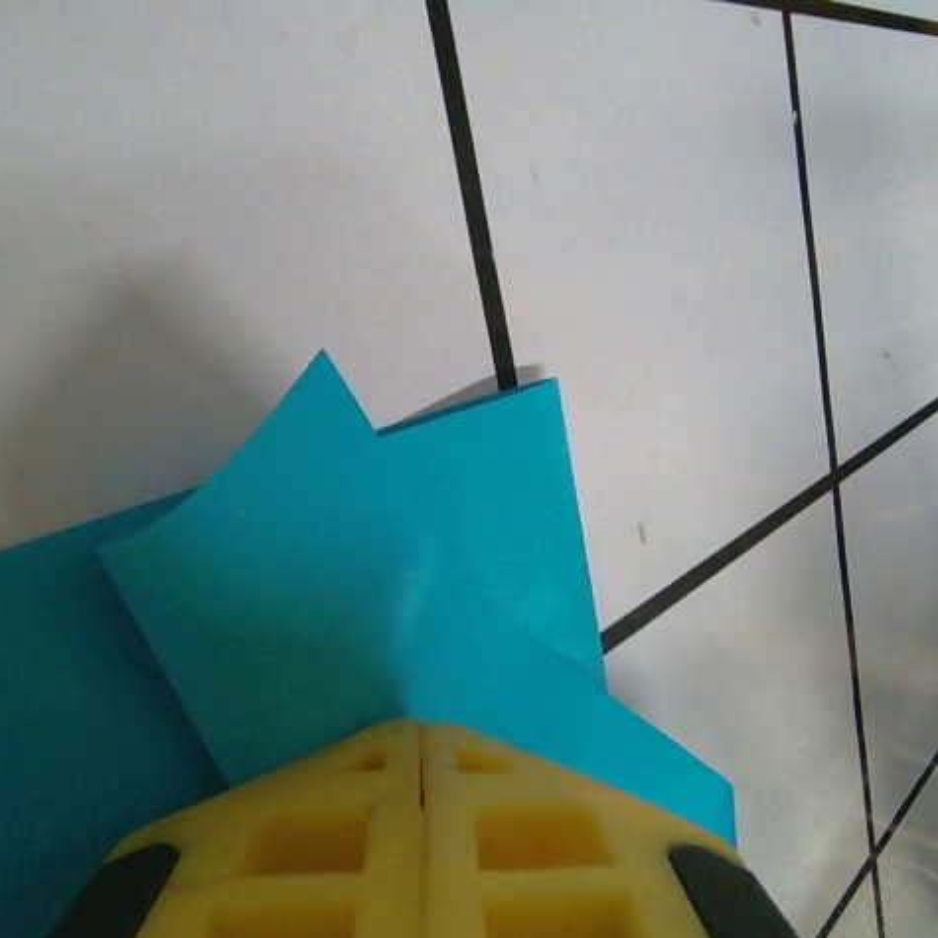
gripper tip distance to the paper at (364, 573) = 0.026 meters
